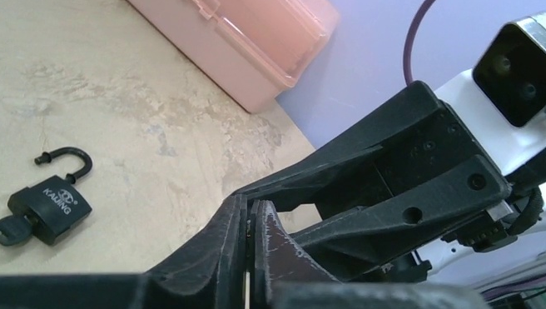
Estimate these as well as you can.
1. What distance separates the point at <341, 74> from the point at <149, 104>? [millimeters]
Roughly 415 millimeters in a straight line.
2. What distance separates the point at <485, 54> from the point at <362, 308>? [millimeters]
Roughly 193 millimeters in a straight line.
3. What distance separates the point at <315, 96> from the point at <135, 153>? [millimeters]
Roughly 457 millimeters in a straight line.
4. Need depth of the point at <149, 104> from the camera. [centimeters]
53.0 centimeters or so.
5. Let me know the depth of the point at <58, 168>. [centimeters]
I'd estimate 38.4 centimeters.
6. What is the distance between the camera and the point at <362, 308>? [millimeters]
32 millimeters or so.
